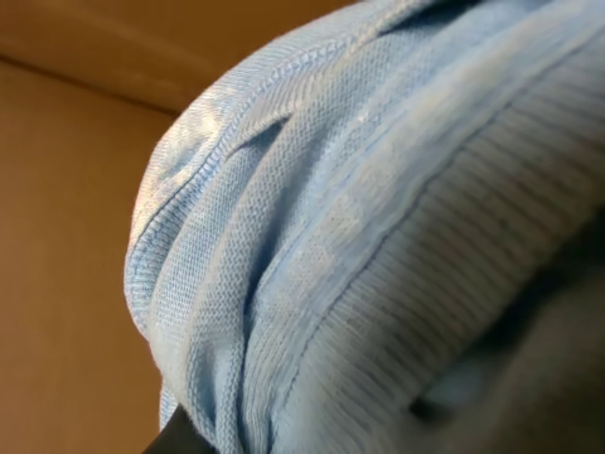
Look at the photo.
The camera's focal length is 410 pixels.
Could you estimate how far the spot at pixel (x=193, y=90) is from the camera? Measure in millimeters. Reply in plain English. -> Looking through the camera, the spot at pixel (x=193, y=90) is about 278 mm away.
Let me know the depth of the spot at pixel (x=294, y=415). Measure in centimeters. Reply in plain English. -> Looking through the camera, the spot at pixel (x=294, y=415) is about 6 cm away.
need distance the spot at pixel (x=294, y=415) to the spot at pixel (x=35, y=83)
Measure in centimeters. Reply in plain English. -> The Euclidean distance from the spot at pixel (x=294, y=415) to the spot at pixel (x=35, y=83) measures 31 cm.
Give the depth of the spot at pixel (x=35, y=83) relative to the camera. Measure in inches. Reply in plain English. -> The distance between the lens and the spot at pixel (x=35, y=83) is 11 in.
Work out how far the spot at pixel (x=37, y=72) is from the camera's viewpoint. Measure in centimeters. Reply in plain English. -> The camera sees the spot at pixel (x=37, y=72) at a depth of 27 cm.
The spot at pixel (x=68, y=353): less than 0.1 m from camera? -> no
